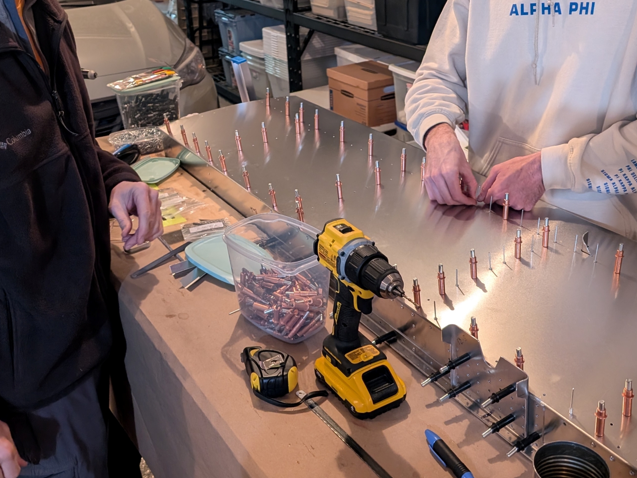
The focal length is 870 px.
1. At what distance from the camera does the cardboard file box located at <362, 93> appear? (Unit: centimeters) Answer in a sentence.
It's roughly 228.7 cm from the lens.
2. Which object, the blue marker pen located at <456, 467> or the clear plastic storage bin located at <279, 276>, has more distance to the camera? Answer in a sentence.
The farther one is the clear plastic storage bin.
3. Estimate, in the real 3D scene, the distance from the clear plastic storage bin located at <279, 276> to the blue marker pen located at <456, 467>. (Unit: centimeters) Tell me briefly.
~30.6 cm
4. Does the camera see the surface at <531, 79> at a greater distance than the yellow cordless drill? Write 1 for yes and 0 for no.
1
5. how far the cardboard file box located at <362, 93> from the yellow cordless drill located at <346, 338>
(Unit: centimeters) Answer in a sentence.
It's about 140.7 cm.
